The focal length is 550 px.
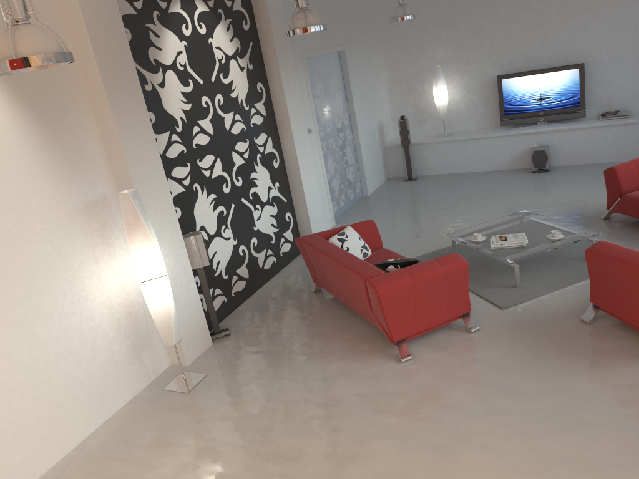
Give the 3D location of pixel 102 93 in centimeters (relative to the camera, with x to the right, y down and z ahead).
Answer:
(-173, -116, 440)

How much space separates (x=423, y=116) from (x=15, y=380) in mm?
8515

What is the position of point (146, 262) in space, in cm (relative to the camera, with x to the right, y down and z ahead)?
(-138, 19, 444)

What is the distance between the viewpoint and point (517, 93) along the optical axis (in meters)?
9.47

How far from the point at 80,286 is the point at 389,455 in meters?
2.68

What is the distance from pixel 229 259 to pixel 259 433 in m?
2.45

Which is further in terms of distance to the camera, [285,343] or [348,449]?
[285,343]

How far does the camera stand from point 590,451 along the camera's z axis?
3326mm

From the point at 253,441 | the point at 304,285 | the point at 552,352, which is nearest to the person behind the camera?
the point at 253,441

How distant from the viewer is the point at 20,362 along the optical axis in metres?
3.93

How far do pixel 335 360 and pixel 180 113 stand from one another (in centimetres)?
282

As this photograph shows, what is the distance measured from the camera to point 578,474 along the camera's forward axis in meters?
3.18

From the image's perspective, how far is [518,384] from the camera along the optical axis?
4.04 m

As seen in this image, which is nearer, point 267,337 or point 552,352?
point 552,352

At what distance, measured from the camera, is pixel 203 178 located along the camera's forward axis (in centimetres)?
574

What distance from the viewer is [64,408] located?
424 cm

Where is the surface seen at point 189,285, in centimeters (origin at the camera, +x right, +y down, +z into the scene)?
(-123, 43, 523)

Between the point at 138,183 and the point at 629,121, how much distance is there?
7540mm

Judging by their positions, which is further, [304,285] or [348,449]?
[304,285]

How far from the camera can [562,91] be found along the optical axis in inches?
361

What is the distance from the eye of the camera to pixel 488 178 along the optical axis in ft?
30.8

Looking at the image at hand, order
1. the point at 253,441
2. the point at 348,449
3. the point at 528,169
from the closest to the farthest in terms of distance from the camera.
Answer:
1. the point at 348,449
2. the point at 253,441
3. the point at 528,169

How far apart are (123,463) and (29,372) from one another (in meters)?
0.94
